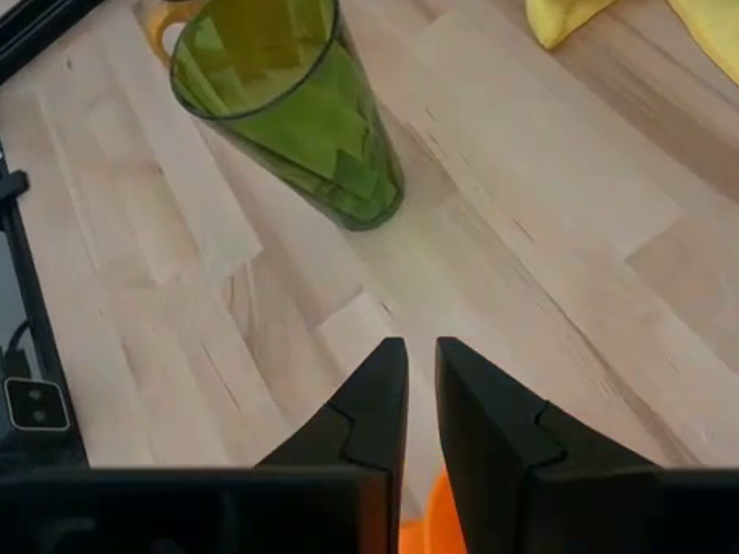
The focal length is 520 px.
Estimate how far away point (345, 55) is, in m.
0.243
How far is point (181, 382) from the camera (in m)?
0.379
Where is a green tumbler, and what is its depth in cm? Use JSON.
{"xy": [269, 78], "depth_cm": 30.1}
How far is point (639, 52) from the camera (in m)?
0.351
